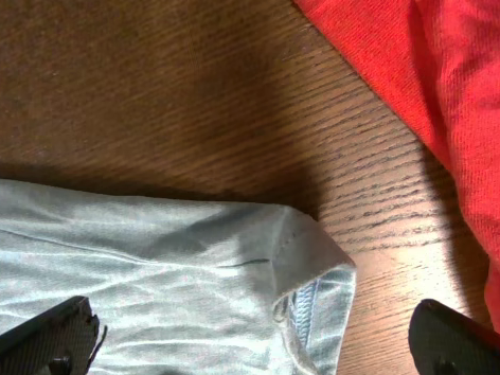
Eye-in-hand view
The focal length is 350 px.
Report the distance the cloth at pixel (216, 281) lies ahead of the fingertips along the gripper's heading. [centimeters] ~3.8 cm
left or right for the red garment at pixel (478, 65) right
Along the approach axis, how far is the red garment ahead of the jaws (centimeters)? ~2.9 cm
Relative to my fingertips, how far to the side is the cloth at pixel (216, 281) (centimeters)? 1.4 cm to the left
